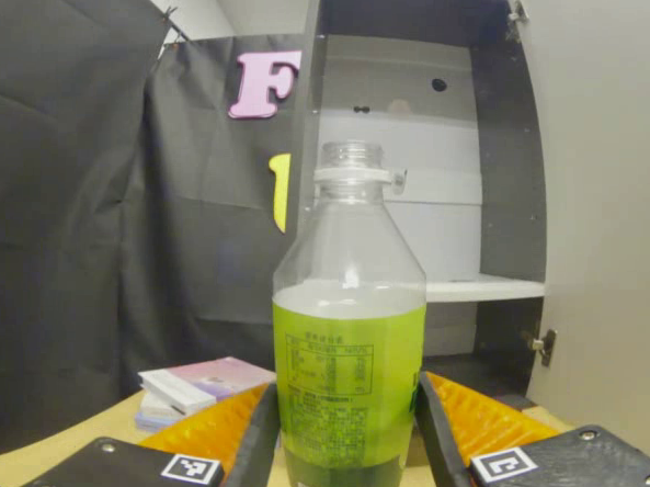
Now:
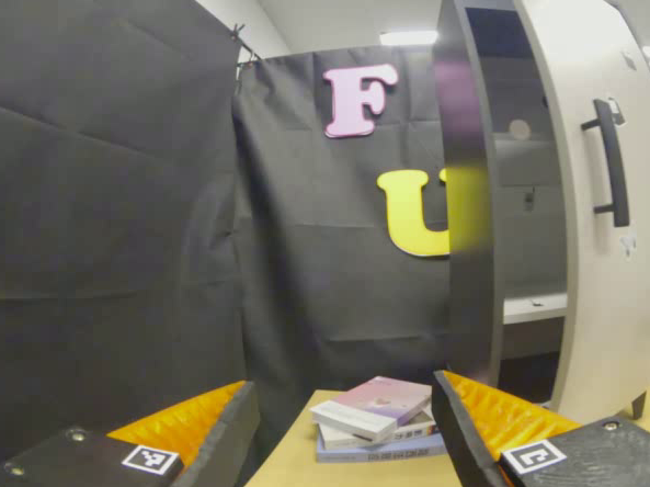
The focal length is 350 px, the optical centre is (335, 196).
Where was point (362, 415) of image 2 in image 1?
[187, 389]
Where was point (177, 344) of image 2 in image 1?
[53, 301]
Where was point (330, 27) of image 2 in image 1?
[274, 14]
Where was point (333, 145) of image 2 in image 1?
[234, 125]
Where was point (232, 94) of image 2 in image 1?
[149, 71]
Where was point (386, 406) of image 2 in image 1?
[216, 384]
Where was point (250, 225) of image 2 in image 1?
[141, 196]
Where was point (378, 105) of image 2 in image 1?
[284, 90]
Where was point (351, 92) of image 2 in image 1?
[260, 76]
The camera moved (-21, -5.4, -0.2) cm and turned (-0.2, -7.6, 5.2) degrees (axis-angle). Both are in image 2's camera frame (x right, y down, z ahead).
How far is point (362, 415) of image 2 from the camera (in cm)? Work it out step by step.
Same point in image 1: (187, 389)
Lens distortion: too large to triangulate
Depth by eye ~ 51.8 cm
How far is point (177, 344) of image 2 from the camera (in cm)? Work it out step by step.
Same point in image 1: (53, 301)
Lens distortion: too large to triangulate
Depth by eye ~ 73.6 cm
